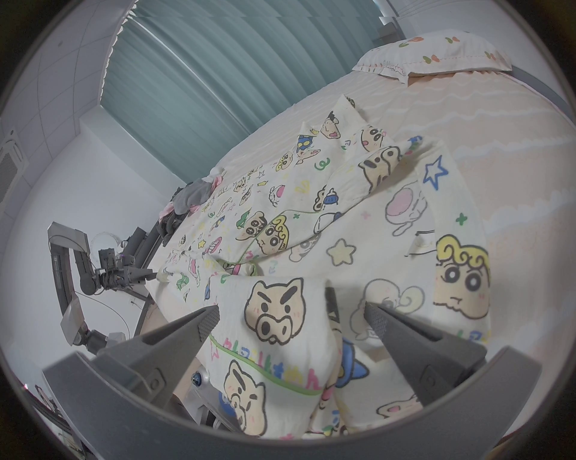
The distance from the camera to pixel (394,189) is 11.7 centimeters.
Depth-wise, of pixel (366,137) and pixel (404,259), the nearer is pixel (404,259).
Pixel (152,162) lies at a distance from pixel (394,189) of about 310.6 centimeters.
Pixel (334,134) has a depth from the camera of 20.5 centimeters.
Comparing how far pixel (152,162) and pixel (235,140) are from the camera, the nearer is pixel (235,140).
The camera's distance to pixel (381,223) comes out to 11.3 centimeters.
Pixel (404,259) and pixel (334,134) sit about 20.2 centimeters from each other.
